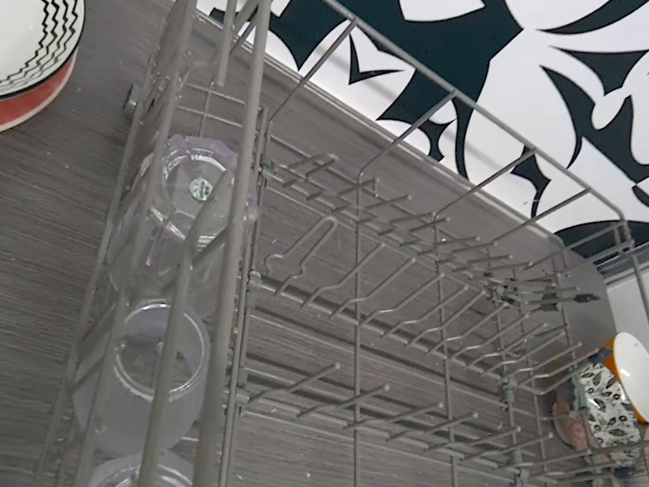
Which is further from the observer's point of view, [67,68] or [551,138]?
[551,138]

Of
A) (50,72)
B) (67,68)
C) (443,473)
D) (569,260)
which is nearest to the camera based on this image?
(50,72)

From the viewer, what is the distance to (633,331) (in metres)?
0.89

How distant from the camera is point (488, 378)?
0.60 metres

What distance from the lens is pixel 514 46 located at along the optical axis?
2.090ft

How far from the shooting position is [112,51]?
46.5cm

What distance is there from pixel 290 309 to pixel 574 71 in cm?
45.1

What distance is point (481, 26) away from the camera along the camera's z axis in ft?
2.01

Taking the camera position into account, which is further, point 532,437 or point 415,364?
point 532,437

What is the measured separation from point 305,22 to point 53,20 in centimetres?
28.8

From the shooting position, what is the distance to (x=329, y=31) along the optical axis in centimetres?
60.8

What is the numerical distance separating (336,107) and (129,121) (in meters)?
0.28

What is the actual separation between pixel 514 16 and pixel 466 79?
8.1 centimetres

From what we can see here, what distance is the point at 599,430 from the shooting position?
647 millimetres

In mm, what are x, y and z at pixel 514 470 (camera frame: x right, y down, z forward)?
(193, 220, 549)

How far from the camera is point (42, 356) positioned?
321 mm

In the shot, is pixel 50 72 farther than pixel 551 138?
No

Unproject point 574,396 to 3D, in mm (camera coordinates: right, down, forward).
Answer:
(296, 174, 650)

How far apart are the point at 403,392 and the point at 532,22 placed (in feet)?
1.33

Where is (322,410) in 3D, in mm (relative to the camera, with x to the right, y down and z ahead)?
(-3, 131, 434)

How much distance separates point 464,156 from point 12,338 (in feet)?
2.02

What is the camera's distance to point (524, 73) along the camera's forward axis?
0.66 m

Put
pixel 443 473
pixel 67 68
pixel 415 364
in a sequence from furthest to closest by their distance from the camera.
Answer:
1. pixel 415 364
2. pixel 443 473
3. pixel 67 68
